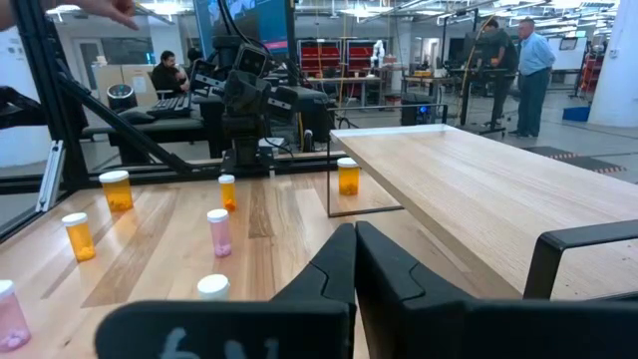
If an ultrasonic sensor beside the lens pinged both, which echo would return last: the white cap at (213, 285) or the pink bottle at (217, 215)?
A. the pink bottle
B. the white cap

A

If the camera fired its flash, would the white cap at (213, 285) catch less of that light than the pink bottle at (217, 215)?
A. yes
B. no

B

